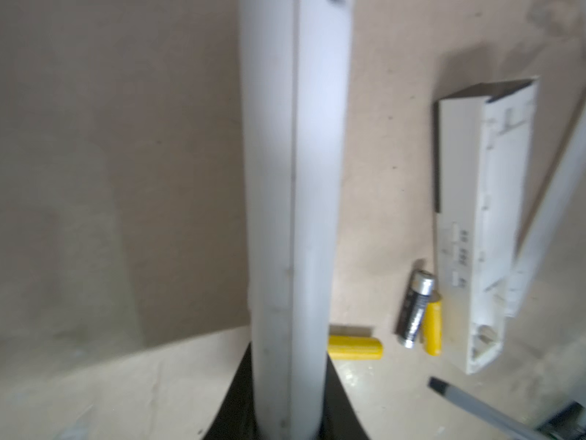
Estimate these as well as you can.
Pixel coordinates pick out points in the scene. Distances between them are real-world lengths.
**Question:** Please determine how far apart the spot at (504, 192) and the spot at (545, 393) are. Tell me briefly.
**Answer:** Around 336 millimetres, point to point.

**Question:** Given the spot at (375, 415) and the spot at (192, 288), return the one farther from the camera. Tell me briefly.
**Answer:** The spot at (375, 415) is deeper.

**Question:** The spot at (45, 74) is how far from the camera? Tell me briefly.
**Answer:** Approximately 58 millimetres.

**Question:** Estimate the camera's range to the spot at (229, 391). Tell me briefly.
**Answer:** That's 69 millimetres.

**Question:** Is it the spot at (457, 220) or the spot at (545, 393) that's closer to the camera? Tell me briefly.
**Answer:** Closer: the spot at (457, 220)

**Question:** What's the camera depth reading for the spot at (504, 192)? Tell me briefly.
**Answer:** 107 millimetres from the camera.

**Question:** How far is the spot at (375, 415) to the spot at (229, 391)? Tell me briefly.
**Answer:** Around 148 millimetres.

